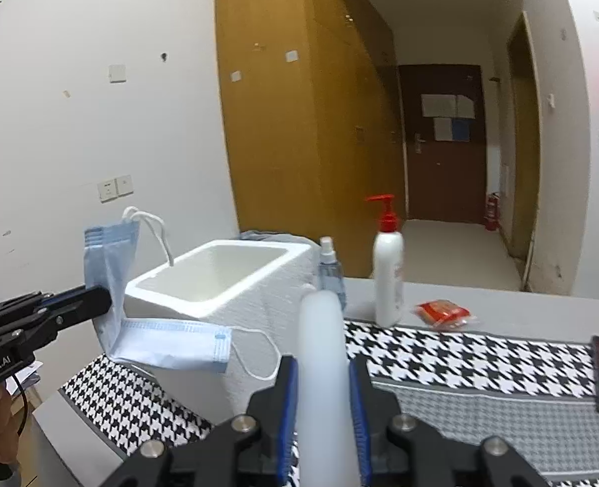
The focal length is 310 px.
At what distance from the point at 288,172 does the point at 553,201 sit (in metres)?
1.52

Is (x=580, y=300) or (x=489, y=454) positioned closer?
(x=489, y=454)

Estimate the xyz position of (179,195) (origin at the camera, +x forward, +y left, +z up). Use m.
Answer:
(1.458, 0.608, 0.258)

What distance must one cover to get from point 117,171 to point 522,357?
1.45 meters

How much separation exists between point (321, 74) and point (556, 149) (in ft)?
4.43

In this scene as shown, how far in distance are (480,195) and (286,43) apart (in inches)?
121.10

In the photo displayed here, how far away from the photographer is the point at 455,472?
5.3 centimetres

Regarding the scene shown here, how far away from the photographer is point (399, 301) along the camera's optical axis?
17.45 inches

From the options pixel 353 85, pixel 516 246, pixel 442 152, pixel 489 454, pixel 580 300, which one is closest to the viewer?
pixel 489 454

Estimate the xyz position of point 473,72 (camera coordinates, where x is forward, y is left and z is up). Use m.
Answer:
(2.852, -2.028, 2.184)

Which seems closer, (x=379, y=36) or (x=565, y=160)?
(x=565, y=160)

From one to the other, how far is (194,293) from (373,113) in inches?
93.82

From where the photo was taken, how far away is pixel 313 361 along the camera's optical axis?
4.74 inches

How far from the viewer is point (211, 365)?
0.17 m

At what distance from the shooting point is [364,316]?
0.49 m

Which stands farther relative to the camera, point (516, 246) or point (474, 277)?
point (516, 246)

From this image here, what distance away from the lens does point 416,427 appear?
0.07 meters

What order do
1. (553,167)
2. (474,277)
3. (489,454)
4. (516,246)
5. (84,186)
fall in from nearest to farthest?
(489,454), (84,186), (553,167), (474,277), (516,246)

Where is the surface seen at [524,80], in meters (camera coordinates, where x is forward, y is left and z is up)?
(1.797, -1.843, 1.501)

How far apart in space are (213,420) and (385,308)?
11.38 inches

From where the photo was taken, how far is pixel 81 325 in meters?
0.98

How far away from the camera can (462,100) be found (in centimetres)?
306.1

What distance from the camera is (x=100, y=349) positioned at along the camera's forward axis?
1044mm
